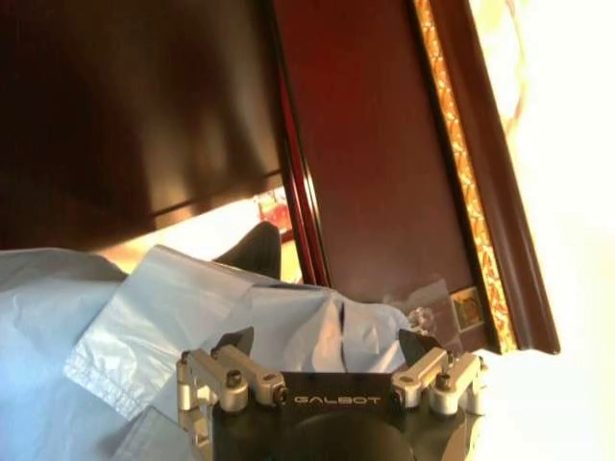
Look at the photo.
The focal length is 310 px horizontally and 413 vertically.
| nearer the camera, the spot at pixel (x=41, y=339) or the spot at pixel (x=477, y=122) | The spot at pixel (x=41, y=339) |
| camera depth of the spot at pixel (x=448, y=383) | 0.129 metres |
| sensor-to-spot at pixel (x=278, y=176) distance | 1.392 metres |
| straight-line distance the spot at pixel (x=41, y=339) to the spot at pixel (x=49, y=423) | 0.050 metres |
| Distance (the spot at pixel (x=278, y=176), the spot at pixel (x=442, y=298)) | 1.173 metres |
| camera-to-spot at pixel (x=49, y=423) distance | 0.233 metres |
